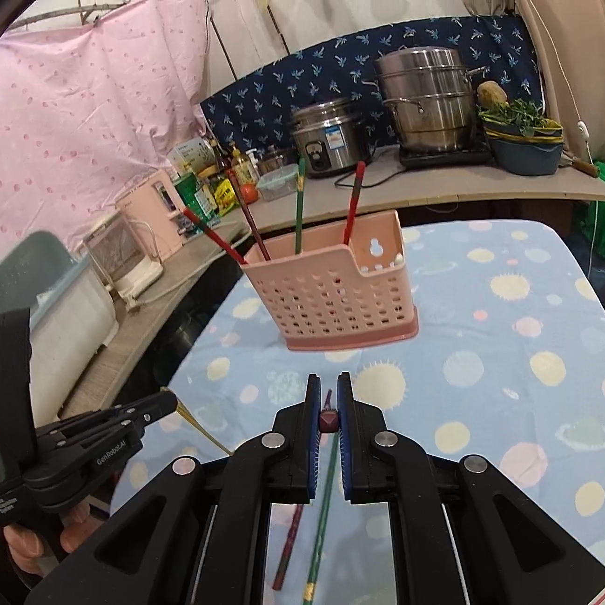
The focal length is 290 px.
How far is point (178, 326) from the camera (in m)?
0.691
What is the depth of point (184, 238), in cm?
79.5
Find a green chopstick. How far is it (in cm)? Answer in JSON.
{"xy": [321, 520], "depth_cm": 22.1}
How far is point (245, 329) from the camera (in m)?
0.486
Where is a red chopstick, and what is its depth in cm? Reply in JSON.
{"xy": [189, 215], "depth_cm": 26.4}
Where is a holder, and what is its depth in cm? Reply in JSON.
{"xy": [324, 303], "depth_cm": 33.5}
